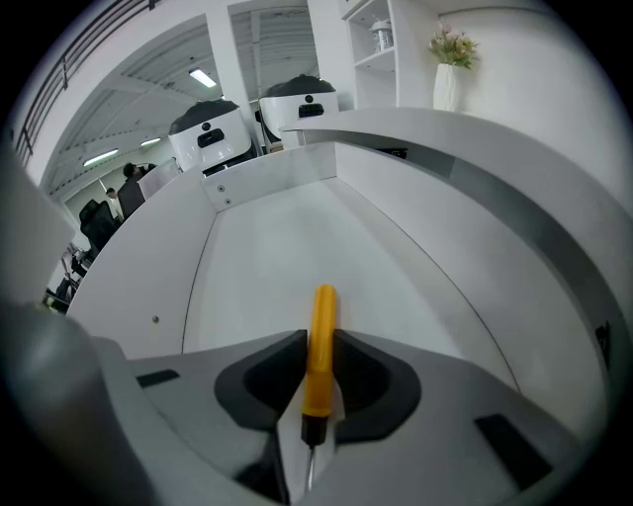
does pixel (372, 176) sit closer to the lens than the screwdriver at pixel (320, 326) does No.
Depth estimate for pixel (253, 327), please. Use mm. 123
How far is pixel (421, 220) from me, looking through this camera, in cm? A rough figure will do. 15
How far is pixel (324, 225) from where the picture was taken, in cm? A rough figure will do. 21
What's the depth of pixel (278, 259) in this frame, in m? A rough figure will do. 0.17
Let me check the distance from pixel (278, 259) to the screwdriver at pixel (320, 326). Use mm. 97
